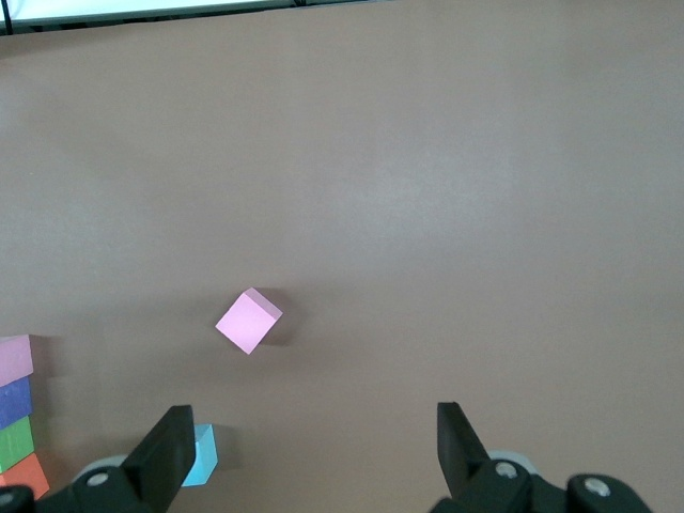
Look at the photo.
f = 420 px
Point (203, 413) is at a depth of 62.1 cm.
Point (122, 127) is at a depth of 60.0 cm.
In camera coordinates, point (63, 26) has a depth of 59.6 cm.
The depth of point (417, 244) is 60.1 cm.
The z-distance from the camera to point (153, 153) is 60.1 cm.
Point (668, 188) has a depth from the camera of 59.0 cm.
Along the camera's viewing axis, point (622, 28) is 57.9 cm out.
